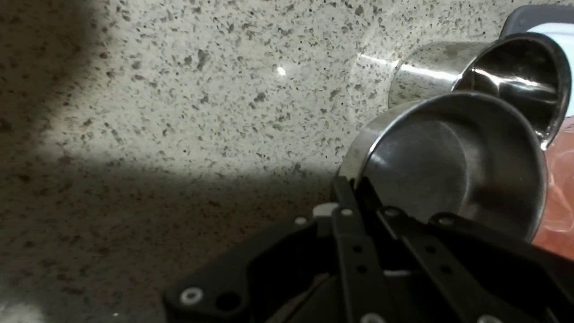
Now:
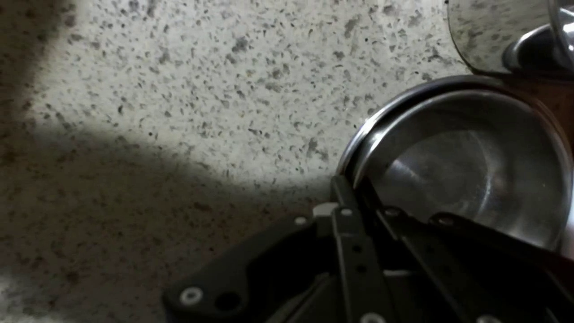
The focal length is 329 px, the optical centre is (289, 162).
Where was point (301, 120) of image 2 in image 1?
[292, 150]
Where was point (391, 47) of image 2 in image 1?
[356, 110]
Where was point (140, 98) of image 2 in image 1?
[181, 125]
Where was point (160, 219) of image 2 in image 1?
[180, 211]
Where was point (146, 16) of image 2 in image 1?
[196, 69]
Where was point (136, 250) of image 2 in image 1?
[158, 233]
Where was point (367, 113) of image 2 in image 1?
[335, 149]
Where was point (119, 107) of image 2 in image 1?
[164, 130]
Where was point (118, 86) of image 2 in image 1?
[166, 115]
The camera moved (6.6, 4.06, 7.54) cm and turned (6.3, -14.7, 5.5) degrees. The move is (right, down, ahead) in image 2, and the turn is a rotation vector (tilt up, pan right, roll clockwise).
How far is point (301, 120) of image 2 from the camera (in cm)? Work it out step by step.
Same point in image 1: (292, 150)
Lens distortion: small
Corrected for the turn = (292, 150) rotated by (-6.3, 14.7, -5.5) degrees = (379, 182)
Shift in x = 379 − 301 = 78 px
Pixels from centre = 379 − 289 = 90 px
Depth = (focal length × move right − pixels from centre × move ahead) ÷ shift = (329 × 6.6 − 90 × 7.54) ÷ 78 = (2171.4 − 678.6) ÷ 78 = 1492.8 ÷ 78 = 19.1 cm
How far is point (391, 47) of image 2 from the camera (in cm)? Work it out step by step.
Same point in image 1: (356, 110)
Lens distortion: small
Corrected for the turn = (356, 110) rotated by (-6.3, 14.7, -5.5) degrees = (445, 133)
Shift in y = 133 − 47 = 86 px
Pixels from centre = 133 − 162 = -29 px
Depth = (focal length × move down − pixels from centre × move ahead) ÷ shift = (329 × 4.06 − (-29) × 7.54) ÷ 86 = (1335.74 − (-218.66)) ÷ 86 = 1554.4 ÷ 86 = 18.1 cm
